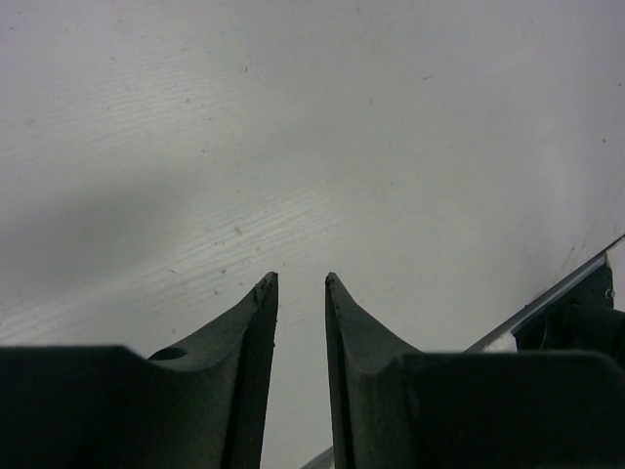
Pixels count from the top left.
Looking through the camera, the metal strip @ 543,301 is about 45.6 cm away.
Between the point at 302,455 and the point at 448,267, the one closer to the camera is the point at 302,455.
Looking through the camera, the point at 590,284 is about 49.4 cm away.
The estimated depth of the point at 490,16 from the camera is 34.5 cm.
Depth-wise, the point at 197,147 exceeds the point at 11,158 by 4.4 cm.
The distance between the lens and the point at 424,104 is 32.2 cm.
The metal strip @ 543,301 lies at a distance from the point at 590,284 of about 9.5 cm.
